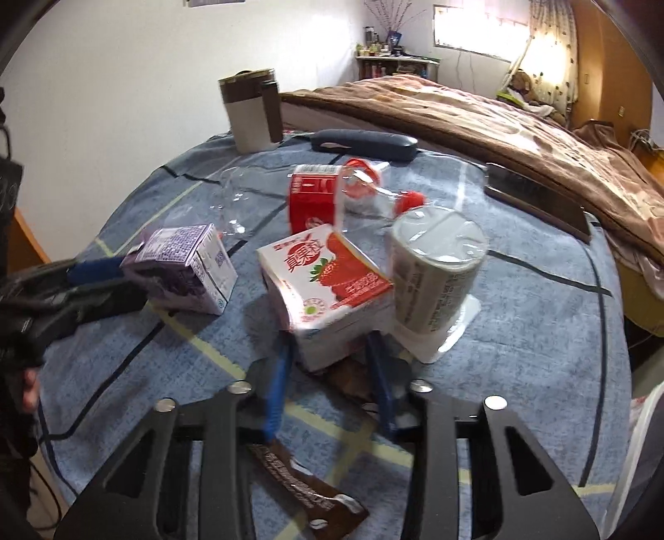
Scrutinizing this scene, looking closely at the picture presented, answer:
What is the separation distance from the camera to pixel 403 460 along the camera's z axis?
95 mm

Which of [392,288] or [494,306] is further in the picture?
[494,306]

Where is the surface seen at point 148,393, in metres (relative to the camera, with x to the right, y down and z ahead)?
(-0.114, 0.075, 0.123)

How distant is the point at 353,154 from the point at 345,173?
0.17 m

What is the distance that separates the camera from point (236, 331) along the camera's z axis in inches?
6.04

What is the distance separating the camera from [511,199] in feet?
0.72

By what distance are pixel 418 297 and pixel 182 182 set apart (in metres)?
0.35

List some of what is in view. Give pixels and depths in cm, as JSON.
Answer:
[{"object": "strawberry carton", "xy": [328, 287], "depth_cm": 11.9}]

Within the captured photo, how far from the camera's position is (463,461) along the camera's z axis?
0.09 metres

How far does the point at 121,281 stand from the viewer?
0.10m

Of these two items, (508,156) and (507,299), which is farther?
(508,156)

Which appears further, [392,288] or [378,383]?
[392,288]

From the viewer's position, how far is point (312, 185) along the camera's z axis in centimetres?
15.9

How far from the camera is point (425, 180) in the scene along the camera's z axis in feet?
0.83

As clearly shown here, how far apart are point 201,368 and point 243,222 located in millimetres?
143

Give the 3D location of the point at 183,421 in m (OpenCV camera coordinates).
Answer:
(-0.045, 0.046, 0.062)

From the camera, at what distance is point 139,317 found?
16.5 centimetres

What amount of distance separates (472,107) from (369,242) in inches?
46.08
